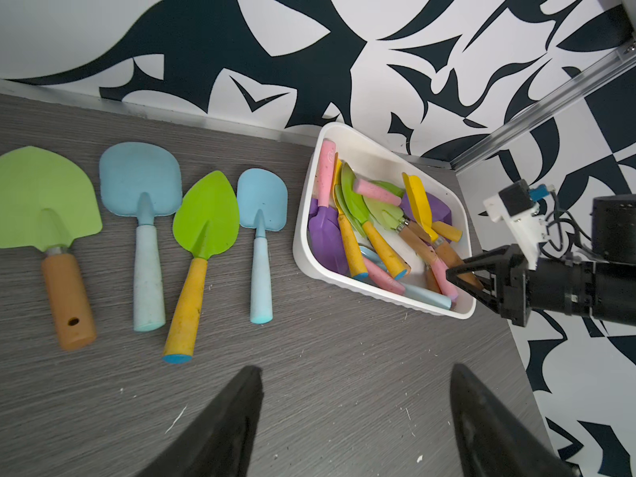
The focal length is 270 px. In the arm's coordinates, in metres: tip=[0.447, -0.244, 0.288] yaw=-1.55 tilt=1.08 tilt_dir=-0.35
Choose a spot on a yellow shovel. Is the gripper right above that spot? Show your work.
Yellow shovel: pixel (417, 198)
Going straight down, the gripper lands at: (213, 384)
Gap right in the picture ≈ 0.246 m
Gap up in the picture ≈ 0.259 m
Picture right, in the arm's axes = (cos(yaw), sin(yaw)) = (cos(-1.55), sin(-1.55)) = (0.021, -1.000)
Picture up, in the arm's axes = (-sin(yaw), cos(yaw)) = (1.000, 0.021)
Move = gap right × picture right + gap up × picture up = 0.246 × (0.021, -1.000) + 0.259 × (1.000, 0.021) = (0.264, -0.241) m
New position = tip + move = (0.447, -0.244) + (0.264, -0.241) = (0.711, -0.485) m
Distance to move = √(0.264² + (-0.241)²) = 0.357 m
Lined up (within 0.02 m)? 0.357 ≥ 0.02, so no
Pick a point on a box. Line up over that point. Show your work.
Box: pixel (303, 231)
Going straight down, the gripper lands at: (213, 384)
Gap right in the picture ≈ 0.057 m
Gap up in the picture ≈ 0.158 m
Picture right, in the arm's axes = (cos(yaw), sin(yaw)) = (cos(-1.55), sin(-1.55)) = (0.021, -1.000)
Picture up, in the arm's axes = (-sin(yaw), cos(yaw)) = (1.000, 0.021)
Move = gap right × picture right + gap up × picture up = 0.057 × (0.021, -1.000) + 0.158 × (1.000, 0.021) = (0.159, -0.054) m
New position = tip + move = (0.447, -0.244) + (0.159, -0.054) = (0.606, -0.298) m
Distance to move = √(0.159² + (-0.054)²) = 0.168 m
Already lined up (within 0.02 m)? 0.168 ≥ 0.02, so no
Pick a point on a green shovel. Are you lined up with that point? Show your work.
Green shovel: pixel (38, 198)
Going straight down, the gripper lands at: (213, 384)
Gap right in the picture ≈ -0.192 m
Gap up in the picture ≈ 0.150 m
Picture right, in the arm's axes = (cos(yaw), sin(yaw)) = (cos(-1.55), sin(-1.55)) = (0.021, -1.000)
Picture up, in the arm's axes = (-sin(yaw), cos(yaw)) = (1.000, 0.021)
Move = gap right × picture right + gap up × picture up = -0.192 × (0.021, -1.000) + 0.150 × (1.000, 0.021) = (0.146, 0.195) m
New position = tip + move = (0.447, -0.244) + (0.146, 0.195) = (0.593, -0.049) m
Distance to move = √(0.146² + 0.195²) = 0.244 m
Lined up (within 0.02 m)? 0.244 ≥ 0.02, so no
